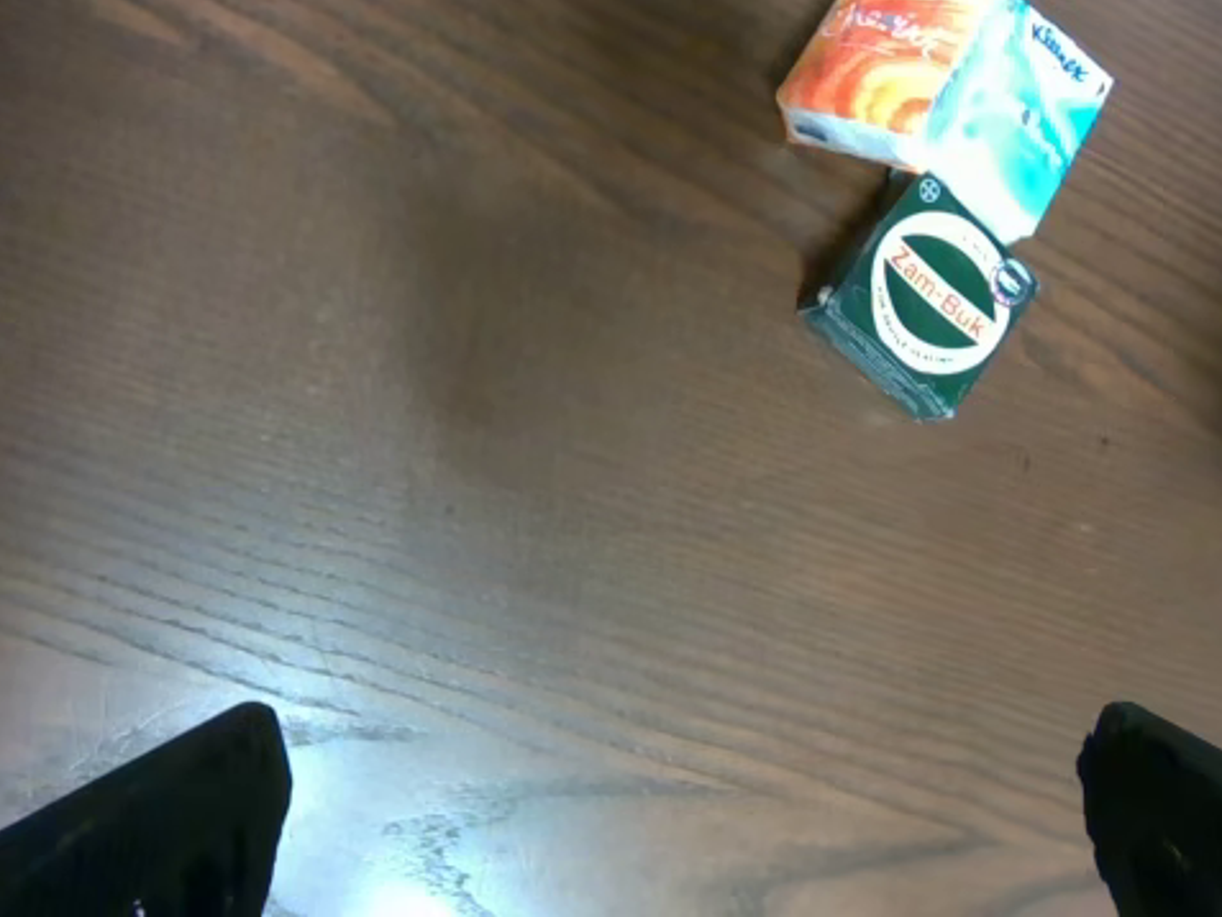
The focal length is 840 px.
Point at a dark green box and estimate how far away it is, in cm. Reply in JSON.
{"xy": [918, 306], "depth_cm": 28.5}
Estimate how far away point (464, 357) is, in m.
0.268
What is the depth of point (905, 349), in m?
0.284
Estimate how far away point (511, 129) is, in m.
0.271
